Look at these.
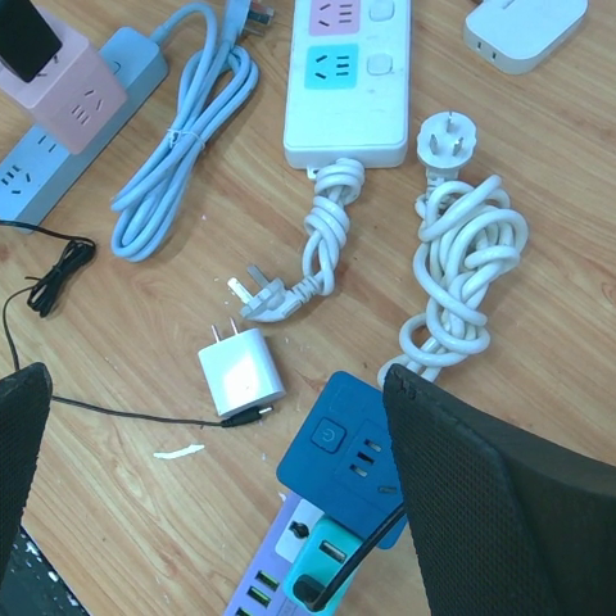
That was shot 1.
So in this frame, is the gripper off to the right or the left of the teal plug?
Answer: Left
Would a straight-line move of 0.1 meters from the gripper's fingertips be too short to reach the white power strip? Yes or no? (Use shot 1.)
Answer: Yes
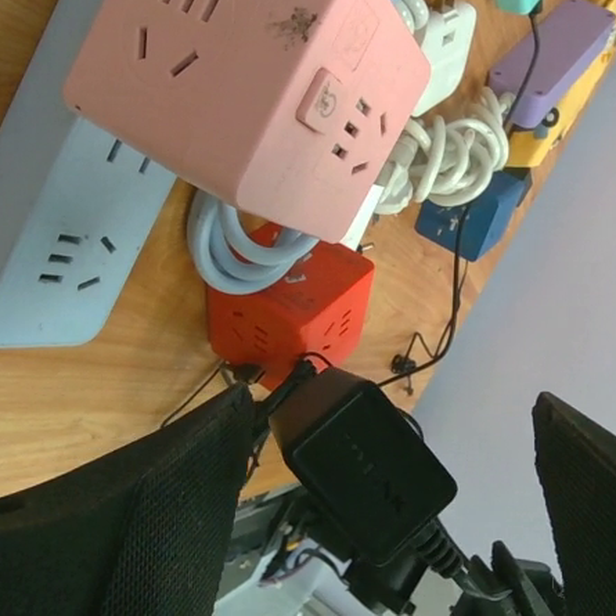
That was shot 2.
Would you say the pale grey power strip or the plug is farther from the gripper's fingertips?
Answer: The pale grey power strip
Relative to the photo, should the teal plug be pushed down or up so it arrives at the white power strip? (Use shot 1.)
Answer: Up
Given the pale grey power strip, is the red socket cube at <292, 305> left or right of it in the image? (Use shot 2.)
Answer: Right
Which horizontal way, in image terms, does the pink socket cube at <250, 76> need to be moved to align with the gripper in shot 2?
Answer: Right
